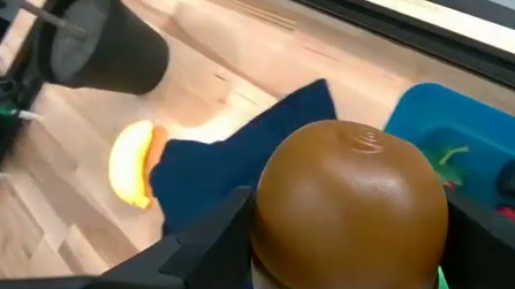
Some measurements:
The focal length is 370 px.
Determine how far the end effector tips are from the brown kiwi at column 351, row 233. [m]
0.029 m
